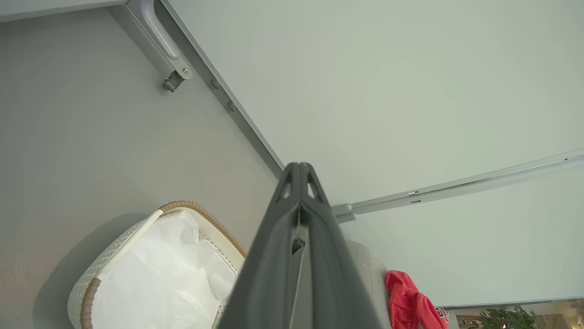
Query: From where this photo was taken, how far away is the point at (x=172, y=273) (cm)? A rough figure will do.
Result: 43 cm
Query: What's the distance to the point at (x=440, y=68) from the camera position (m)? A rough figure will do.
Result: 0.56 m
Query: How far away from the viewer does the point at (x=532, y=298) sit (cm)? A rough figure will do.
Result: 109 cm
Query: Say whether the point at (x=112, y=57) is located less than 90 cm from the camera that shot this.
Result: Yep
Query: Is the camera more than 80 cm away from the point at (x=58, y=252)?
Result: Nope
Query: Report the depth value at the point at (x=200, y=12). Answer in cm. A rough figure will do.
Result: 58 cm
